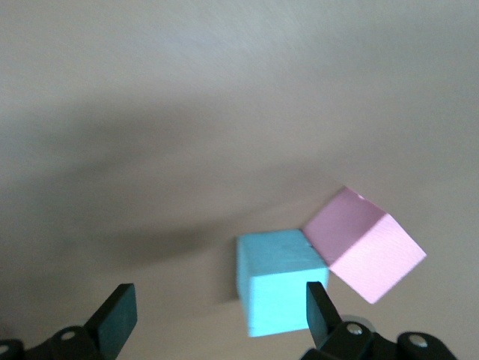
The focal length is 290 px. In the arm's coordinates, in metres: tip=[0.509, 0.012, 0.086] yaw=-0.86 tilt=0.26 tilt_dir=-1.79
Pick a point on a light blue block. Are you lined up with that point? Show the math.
Light blue block: pixel (278, 262)
Where the gripper would land: (210, 216)
Gap right in the picture ≈ 0.049 m
Gap up in the picture ≈ -0.023 m
Picture right, in the arm's axes = (cos(yaw), sin(yaw)) = (cos(-0.86), sin(-0.86)) = (0.652, -0.758)
Picture up, in the arm's axes = (-sin(yaw), cos(yaw)) = (0.758, 0.652)
Move = gap right × picture right + gap up × picture up = 0.049 × (0.652, -0.758) + (-0.023) × (0.758, 0.652) = (0.015, -0.052) m
Goal = tip + move = (0.509, 0.012) + (0.015, -0.052) = (0.524, -0.040) m
Length of the move = √(0.015² + (-0.052)²) = 0.054 m
Lined up (within 0.02 m)? 0.054 ≥ 0.02, so no
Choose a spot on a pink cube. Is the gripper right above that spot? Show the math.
Pink cube: pixel (363, 245)
Where the gripper would land: (210, 216)
Gap right in the picture ≈ 0.108 m
Gap up in the picture ≈ -0.005 m
Picture right, in the arm's axes = (cos(yaw), sin(yaw)) = (cos(-0.86), sin(-0.86)) = (0.652, -0.758)
Picture up, in the arm's axes = (-sin(yaw), cos(yaw)) = (0.758, 0.652)
Move = gap right × picture right + gap up × picture up = 0.108 × (0.652, -0.758) + (-0.005) × (0.758, 0.652) = (0.067, -0.085) m
Goal = tip + move = (0.509, 0.012) + (0.067, -0.085) = (0.576, -0.073) m
Length of the move = √(0.067² + (-0.085)²) = 0.108 m
Lined up (within 0.02 m)? 0.108 ≥ 0.02, so no
